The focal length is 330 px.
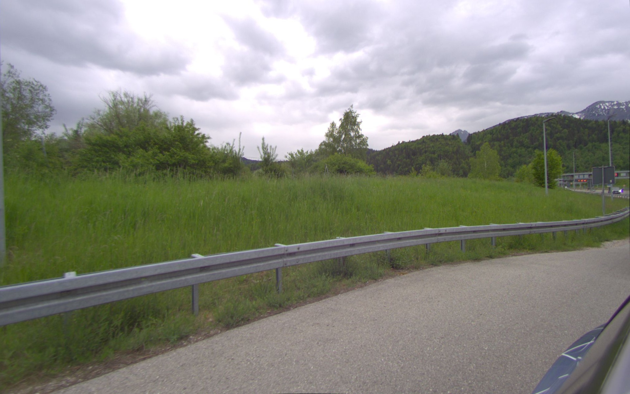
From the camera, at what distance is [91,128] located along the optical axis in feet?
40.5

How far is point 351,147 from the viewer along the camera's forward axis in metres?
45.1

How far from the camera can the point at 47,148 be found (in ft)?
34.3

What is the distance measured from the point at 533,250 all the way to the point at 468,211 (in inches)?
155

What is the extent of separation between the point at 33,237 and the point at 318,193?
6.97 metres

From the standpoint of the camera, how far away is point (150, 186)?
865 centimetres

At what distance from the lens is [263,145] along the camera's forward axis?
17.2 metres

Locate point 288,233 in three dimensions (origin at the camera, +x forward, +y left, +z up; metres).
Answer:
(8.15, 0.56, -0.96)

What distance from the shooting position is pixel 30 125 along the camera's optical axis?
1227 cm

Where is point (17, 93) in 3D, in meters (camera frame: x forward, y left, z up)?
(11.59, 10.43, 3.40)

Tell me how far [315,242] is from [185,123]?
776 cm

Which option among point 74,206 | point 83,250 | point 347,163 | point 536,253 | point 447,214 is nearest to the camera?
point 83,250

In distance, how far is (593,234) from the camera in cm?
1165

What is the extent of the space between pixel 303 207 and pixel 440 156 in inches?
1482

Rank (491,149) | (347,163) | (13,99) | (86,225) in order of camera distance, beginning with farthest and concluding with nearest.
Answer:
1. (491,149)
2. (347,163)
3. (13,99)
4. (86,225)

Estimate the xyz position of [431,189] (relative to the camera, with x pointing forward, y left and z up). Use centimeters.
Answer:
(1722, -636, 20)

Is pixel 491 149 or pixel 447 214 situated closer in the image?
pixel 447 214

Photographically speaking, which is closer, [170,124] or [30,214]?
[30,214]

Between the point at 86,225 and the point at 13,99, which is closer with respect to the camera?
the point at 86,225

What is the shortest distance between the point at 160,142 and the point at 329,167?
13285 mm

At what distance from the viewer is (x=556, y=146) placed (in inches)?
1826

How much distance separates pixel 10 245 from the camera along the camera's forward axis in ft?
16.3

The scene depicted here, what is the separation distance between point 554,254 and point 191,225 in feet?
28.3
